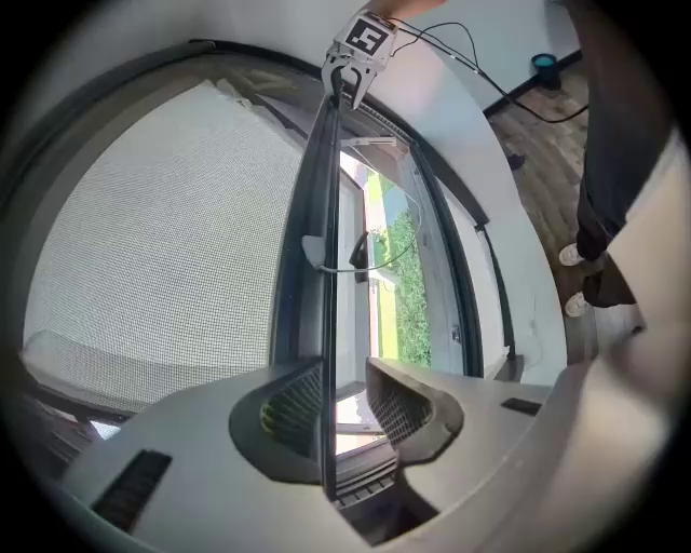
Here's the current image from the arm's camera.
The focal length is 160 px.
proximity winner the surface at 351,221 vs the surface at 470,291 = the surface at 470,291
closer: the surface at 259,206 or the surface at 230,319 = the surface at 230,319
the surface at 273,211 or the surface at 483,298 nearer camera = the surface at 273,211
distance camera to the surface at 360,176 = 69.2 centimetres
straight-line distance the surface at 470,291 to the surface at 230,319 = 47.7 centimetres
